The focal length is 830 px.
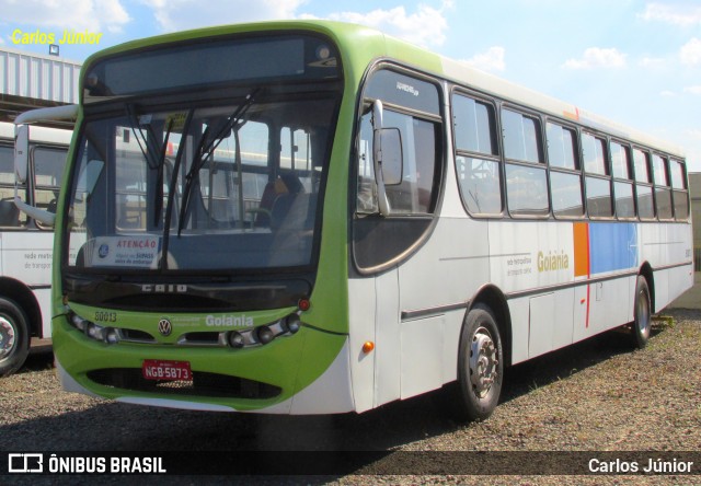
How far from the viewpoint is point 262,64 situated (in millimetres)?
5496

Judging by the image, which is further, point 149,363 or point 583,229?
point 583,229

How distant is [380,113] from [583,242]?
4.79 m

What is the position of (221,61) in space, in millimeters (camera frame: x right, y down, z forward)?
(-872, -1229, 5617)

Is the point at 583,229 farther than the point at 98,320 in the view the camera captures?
Yes

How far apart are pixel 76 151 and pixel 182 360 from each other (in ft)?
6.45

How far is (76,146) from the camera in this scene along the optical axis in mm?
6211

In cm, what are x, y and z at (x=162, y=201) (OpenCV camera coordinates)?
(-127, -28, 559)

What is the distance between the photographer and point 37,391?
27.5 feet

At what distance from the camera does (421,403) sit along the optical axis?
7.79 meters

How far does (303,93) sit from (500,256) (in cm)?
274

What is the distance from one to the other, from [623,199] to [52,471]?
319 inches

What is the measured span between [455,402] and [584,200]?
12.6 ft

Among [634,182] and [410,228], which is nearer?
[410,228]

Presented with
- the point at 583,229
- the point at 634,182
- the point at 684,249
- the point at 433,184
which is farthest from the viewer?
the point at 684,249

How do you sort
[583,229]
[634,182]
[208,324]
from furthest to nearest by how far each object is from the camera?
[634,182] → [583,229] → [208,324]

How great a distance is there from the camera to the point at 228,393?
534 cm

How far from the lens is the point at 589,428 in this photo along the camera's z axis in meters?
6.67

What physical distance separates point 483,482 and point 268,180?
240cm

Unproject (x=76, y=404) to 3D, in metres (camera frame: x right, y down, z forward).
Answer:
(-2.53, 1.49, 7.65)

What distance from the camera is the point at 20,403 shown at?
304 inches

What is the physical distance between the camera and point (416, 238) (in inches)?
235

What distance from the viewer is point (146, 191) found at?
5680 millimetres
